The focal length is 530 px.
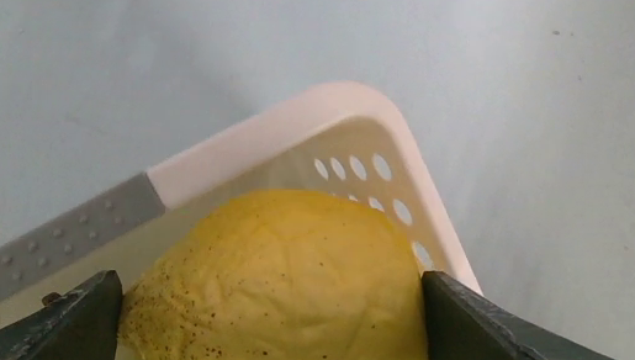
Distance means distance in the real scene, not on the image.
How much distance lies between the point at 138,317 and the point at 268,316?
0.034 metres

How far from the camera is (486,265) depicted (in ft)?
0.822

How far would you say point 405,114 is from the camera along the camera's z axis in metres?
0.235

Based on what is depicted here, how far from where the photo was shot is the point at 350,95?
14.0 centimetres

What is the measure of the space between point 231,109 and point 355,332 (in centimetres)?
12.0

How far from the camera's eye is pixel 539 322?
0.858 ft

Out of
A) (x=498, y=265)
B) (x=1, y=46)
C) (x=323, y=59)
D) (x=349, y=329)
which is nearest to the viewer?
(x=349, y=329)

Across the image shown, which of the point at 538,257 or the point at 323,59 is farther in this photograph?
the point at 538,257

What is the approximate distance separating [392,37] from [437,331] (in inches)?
5.52

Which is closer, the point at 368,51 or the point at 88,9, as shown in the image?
the point at 88,9

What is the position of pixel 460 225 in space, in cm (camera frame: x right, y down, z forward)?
(6.5, 2.1, 24.5)

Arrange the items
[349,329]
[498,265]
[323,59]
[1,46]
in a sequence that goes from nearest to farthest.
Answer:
[349,329] < [1,46] < [323,59] < [498,265]

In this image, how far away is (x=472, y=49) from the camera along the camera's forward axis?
244 millimetres

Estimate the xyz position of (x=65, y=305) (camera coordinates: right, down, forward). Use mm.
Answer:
(-55, 27, 110)

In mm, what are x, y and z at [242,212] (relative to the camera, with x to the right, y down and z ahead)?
(-18, 8, 128)

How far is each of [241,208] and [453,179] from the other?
5.50 inches

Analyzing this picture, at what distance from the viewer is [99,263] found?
127 mm

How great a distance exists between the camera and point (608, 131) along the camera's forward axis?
269 millimetres

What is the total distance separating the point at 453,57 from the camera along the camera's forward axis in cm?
24.1

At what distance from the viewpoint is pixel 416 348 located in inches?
4.97

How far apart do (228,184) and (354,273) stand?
41 millimetres

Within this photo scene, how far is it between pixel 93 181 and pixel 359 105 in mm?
112

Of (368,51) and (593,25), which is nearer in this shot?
(368,51)
